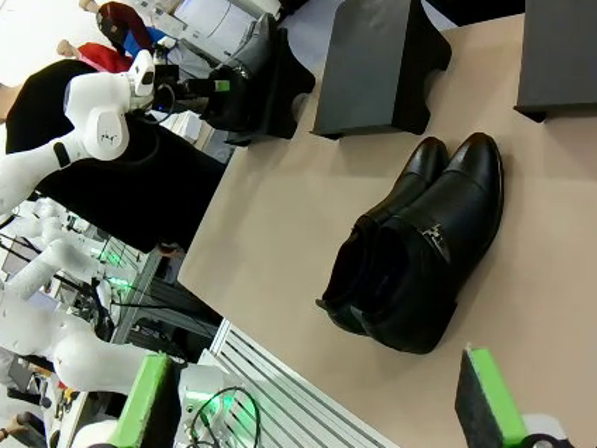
less depth (the spot at pixel column 209, row 330 vs the spot at pixel column 549, row 231): the spot at pixel column 549, row 231
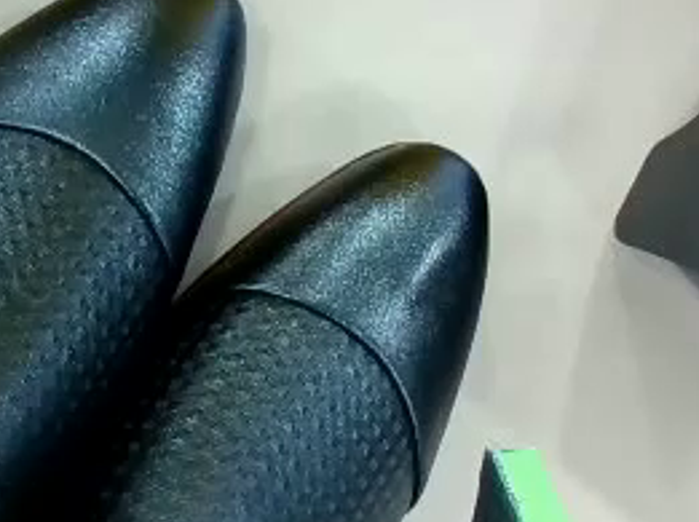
less depth (the spot at pixel column 57, row 175 vs the spot at pixel column 392, row 41): the spot at pixel column 57, row 175
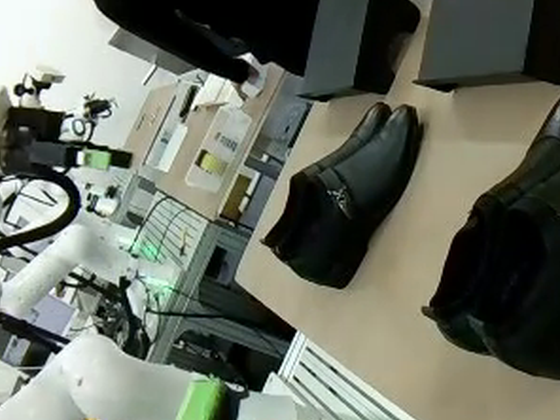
less depth (the spot at pixel column 473, row 186 vs the spot at pixel column 356, row 226): the spot at pixel column 473, row 186
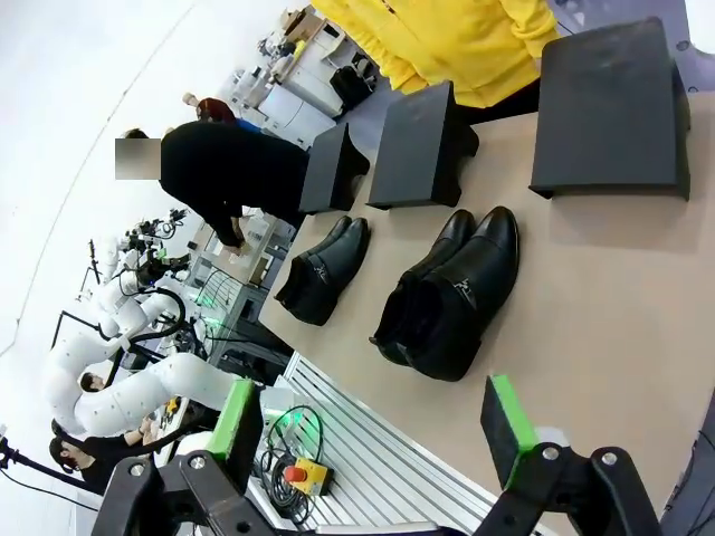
less depth (the spot at pixel column 225, row 83 vs the spot at pixel column 489, row 211): the spot at pixel column 489, row 211
